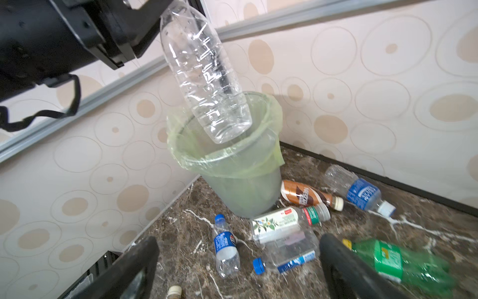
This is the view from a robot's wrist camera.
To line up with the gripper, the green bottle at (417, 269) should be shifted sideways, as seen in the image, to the left.
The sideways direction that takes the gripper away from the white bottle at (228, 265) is right.
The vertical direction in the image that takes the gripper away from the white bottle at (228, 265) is up.
